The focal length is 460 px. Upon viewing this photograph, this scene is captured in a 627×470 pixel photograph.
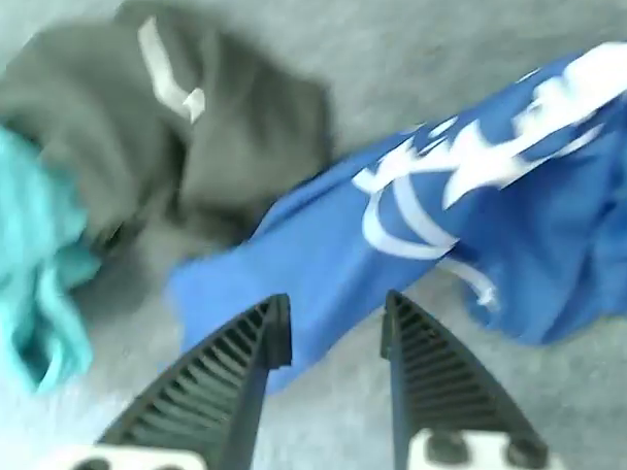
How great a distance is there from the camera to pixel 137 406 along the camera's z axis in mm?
88

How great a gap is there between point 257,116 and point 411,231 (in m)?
0.099

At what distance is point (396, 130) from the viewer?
0.265m

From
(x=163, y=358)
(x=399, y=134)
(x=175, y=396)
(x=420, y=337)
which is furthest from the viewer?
(x=163, y=358)

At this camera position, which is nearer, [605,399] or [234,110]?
[234,110]

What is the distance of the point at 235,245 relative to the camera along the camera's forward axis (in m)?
0.250

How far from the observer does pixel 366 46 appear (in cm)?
26.5

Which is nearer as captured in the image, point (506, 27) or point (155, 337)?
point (506, 27)

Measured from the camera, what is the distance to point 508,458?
73 millimetres

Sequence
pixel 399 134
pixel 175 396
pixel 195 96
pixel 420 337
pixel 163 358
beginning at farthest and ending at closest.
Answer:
1. pixel 163 358
2. pixel 399 134
3. pixel 195 96
4. pixel 420 337
5. pixel 175 396

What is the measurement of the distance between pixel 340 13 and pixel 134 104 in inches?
4.96

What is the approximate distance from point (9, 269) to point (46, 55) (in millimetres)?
108

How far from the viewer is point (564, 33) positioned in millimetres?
252

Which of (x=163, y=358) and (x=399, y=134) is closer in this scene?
(x=399, y=134)

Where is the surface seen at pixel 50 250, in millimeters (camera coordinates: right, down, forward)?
(-125, 8, 222)

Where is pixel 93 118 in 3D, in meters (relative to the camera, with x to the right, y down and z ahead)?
(-0.105, -0.056, 0.223)

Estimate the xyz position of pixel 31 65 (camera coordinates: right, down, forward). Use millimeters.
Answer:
(-141, -85, 234)

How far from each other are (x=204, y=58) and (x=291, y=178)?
7.3 centimetres

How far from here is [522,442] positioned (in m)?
0.076

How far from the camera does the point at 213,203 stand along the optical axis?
24.2 cm

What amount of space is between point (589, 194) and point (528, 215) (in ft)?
0.104

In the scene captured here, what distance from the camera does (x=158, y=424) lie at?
0.083 m

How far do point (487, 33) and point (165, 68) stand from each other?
0.174 metres
